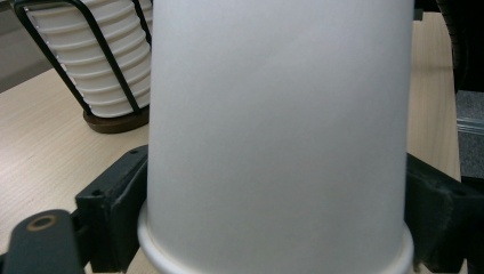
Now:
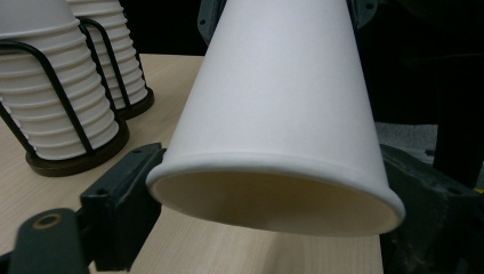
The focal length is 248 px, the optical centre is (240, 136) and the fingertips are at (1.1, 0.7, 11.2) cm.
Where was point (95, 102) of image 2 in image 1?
[140, 59]
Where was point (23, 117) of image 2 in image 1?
[75, 74]
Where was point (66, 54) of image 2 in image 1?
[109, 6]
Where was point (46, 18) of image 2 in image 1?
out of view
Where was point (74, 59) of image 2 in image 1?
[117, 12]
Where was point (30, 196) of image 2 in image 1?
[85, 151]
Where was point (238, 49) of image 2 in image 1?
out of view
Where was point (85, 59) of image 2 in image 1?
[127, 13]
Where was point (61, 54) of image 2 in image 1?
[104, 6]
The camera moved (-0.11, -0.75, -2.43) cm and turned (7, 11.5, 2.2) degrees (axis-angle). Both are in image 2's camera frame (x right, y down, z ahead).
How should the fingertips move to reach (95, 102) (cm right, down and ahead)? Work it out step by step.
Match in image 1: (140, 59)
Lens distortion: small
Corrected for the turn = (140, 59) rotated by (-7, -11.5, -2.2) degrees = (78, 90)
Parallax in x = 78 − 95 = -17 px
Pixels from centre = 78 − 240 = -162 px
Depth = (focal length × move right − pixels from centre × move ahead) ÷ parallax = (248 × (-0.11) − (-162) × (-2.43)) ÷ (-17) = (-27.28 − 393.66) ÷ (-17) = -420.94 ÷ (-17) = 24.8 cm
Right of the camera ≈ -14.7 cm
Down from the camera ≈ -3.4 cm
From the fingertips = (right, down, depth) − fingertips = (-14.7, -3.4, 24.8) − (1.1, 0.7, 11.2) = (-15.8, -4.1, 13.6) cm
Between the fingers? no
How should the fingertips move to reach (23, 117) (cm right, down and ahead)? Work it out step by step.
Match in image 1: (75, 74)
Lens distortion: small
Corrected for the turn = (75, 74) rotated by (-7, -11.5, -2.2) degrees = (-6, 106)
Parallax in x = -6 − 23 = -29 px
Pixels from centre = -6 − 240 = -246 px
Depth = (focal length × move right − pixels from centre × move ahead) ÷ parallax = (248 × (-0.11) − (-246) × (-2.43)) ÷ (-29) = (-27.28 − 597.78) ÷ (-29) = -625.06 ÷ (-29) = 21.6 cm
Right of the camera ≈ -19.2 cm
Down from the camera ≈ -1.7 cm
From the fingertips = (right, down, depth) − fingertips = (-19.2, -1.7, 21.6) − (1.1, 0.7, 11.2) = (-20.3, -2.4, 10.4) cm
Between the fingers? no
